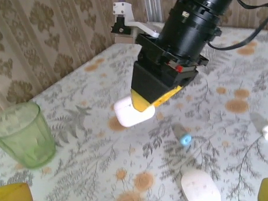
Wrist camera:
From where this photo was taken, how far away is point (177, 83)? -> Measured from the camera, point (177, 83) is 0.283 m away.
camera-to-point (249, 62) minus camera-to-point (73, 144)? -> Subtracting the depth of point (73, 144) from that of point (249, 62) gives 0.100 m.
how far away is point (209, 118) from the camera in this shot -> The camera depth at point (209, 118) is 0.400 m.
If I'm looking through this camera, how far away is point (12, 116)? -> The camera is separated from point (12, 116) by 0.387 m.
When you look at this picture and think about how far things are from the camera, which would you say is nearer, point (165, 135) or point (6, 200)? -> Between point (165, 135) and point (6, 200), the one that comes first in depth is point (6, 200).
What distance is there between point (177, 83) and point (209, 118)? -> Between point (177, 83) and point (209, 118), the distance is 0.152 m.
